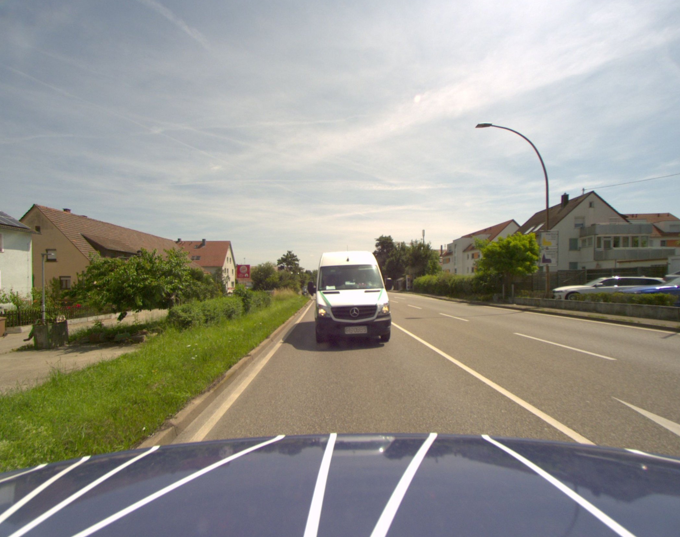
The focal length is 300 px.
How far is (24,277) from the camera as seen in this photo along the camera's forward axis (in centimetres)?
2284

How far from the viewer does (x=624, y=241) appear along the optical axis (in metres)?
35.5

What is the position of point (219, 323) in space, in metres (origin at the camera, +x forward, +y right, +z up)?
(12.95, -5.41, -2.48)

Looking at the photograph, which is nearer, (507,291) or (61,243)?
(507,291)

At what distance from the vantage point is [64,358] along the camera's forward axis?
9132 millimetres

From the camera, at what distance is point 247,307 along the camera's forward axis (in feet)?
57.1

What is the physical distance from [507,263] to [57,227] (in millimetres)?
40129

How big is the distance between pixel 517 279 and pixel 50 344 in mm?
24605

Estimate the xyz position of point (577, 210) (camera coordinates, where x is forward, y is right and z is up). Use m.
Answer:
(35.89, 27.88, 6.69)

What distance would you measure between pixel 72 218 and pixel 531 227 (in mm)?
57572

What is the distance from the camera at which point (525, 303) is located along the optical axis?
1667 centimetres

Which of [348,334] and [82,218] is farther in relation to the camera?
[82,218]

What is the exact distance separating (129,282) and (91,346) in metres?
3.26

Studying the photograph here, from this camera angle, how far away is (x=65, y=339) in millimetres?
10843

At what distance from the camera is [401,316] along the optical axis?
566 inches

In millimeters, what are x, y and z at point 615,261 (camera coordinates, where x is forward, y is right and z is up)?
(31105, 28168, 647)

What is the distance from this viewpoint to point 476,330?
996 centimetres

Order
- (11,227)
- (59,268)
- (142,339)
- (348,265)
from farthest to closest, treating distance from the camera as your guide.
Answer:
(59,268), (11,227), (142,339), (348,265)

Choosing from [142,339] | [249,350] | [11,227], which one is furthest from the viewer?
[11,227]

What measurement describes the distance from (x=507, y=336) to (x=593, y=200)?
3807 centimetres

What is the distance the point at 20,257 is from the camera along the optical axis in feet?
74.2

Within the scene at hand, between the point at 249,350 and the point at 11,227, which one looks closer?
the point at 249,350

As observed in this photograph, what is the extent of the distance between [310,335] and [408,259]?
47816 millimetres
